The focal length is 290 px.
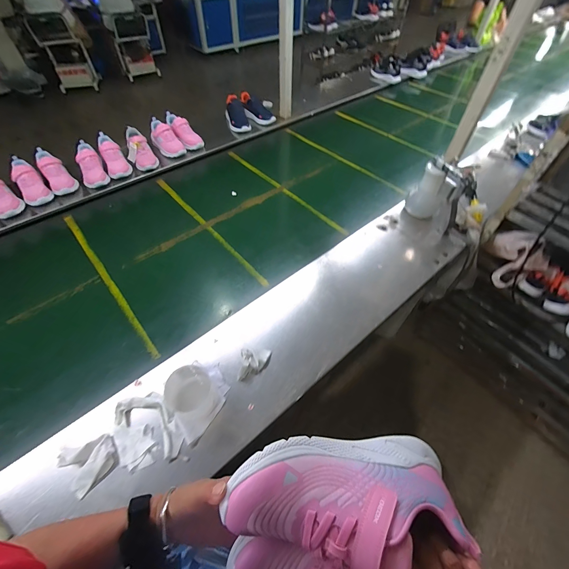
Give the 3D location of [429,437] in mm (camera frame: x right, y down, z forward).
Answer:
(620, 653, 1227)

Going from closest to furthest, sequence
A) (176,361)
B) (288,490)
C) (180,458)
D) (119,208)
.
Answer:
(288,490)
(180,458)
(176,361)
(119,208)

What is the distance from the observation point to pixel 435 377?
1321 mm

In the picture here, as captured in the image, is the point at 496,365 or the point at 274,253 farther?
the point at 496,365

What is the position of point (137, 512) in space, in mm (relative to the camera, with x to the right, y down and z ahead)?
(-164, 254, 321)

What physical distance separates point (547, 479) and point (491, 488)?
211 mm

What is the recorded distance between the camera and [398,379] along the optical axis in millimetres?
1333

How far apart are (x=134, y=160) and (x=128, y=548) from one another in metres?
1.163

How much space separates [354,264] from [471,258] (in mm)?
423

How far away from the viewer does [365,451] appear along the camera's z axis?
32.4cm

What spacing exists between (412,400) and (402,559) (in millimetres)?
1187

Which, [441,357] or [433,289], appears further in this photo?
[441,357]

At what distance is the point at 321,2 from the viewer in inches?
74.37

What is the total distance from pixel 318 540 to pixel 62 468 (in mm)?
528

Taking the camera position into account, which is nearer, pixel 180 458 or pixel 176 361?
pixel 180 458

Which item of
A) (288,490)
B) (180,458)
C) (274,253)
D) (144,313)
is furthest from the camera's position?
(274,253)

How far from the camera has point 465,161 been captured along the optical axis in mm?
1316

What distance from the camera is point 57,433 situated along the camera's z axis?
1.886 feet

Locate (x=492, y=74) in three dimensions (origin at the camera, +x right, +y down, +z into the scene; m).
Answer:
(0.541, -0.545, 0.749)

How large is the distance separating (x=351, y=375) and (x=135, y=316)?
982mm

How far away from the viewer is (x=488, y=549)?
100.1cm

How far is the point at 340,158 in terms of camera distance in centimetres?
125.9

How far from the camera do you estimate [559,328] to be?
905mm
